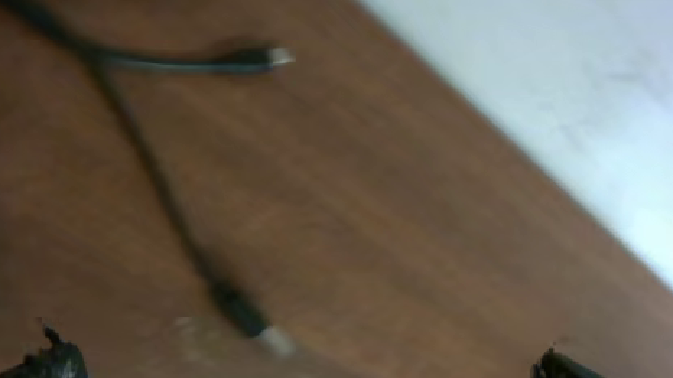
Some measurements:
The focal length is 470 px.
Q1. Which is nearest the camera out of point x=252, y=41 and point x=598, y=271?
A1. point x=252, y=41

Q2. Which is further off, point x=319, y=160 or point x=113, y=58?
A2. point x=319, y=160

Q3. What depth would a depth sensor at the camera report for point x=363, y=44 in millimetres? A rough figure will do.
A3. 222

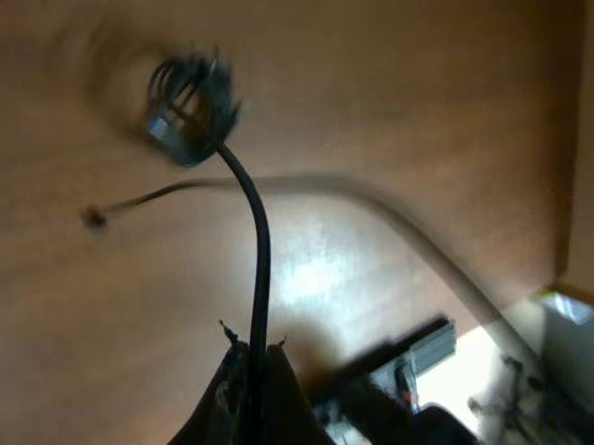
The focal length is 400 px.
Q4. Which is nearest the camera out of point x=187, y=352 and point x=469, y=120?
A4. point x=187, y=352

Q5. Which is further off, point x=519, y=43 or point x=349, y=21?
A5. point x=519, y=43

Q6. What depth would a depth sensor at the camera report for point x=505, y=125 in millimetres? A rough figure will do.
A6. 634

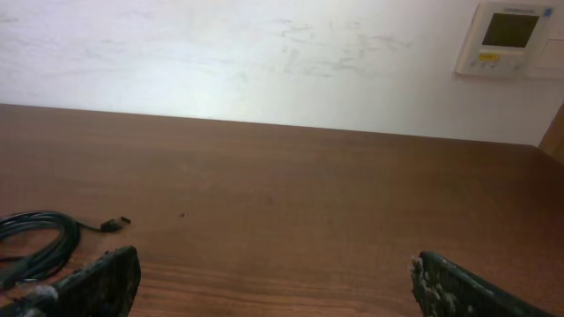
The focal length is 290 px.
Q7. Which is nearest the camera out of point x=176, y=222 and point x=382, y=170?
A7. point x=176, y=222

Q8. Which is further off, point x=442, y=194 or point x=248, y=299?
A8. point x=442, y=194

Q9. What depth would a depth sensor at the camera report for point x=532, y=68 in millimetres? A rough figure will do.
A9. 538

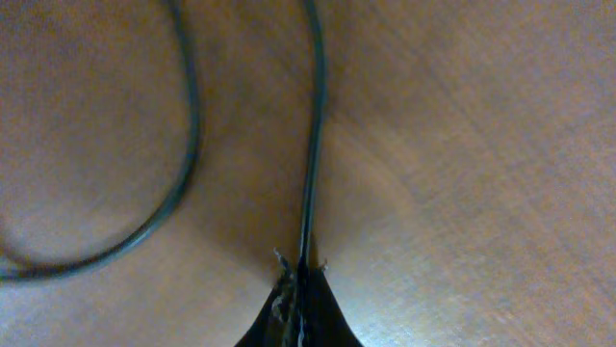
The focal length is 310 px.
Q10. What depth would a depth sensor at the camera report for point x=33, y=98 in millimetres? A rough figure will do.
A10. 88

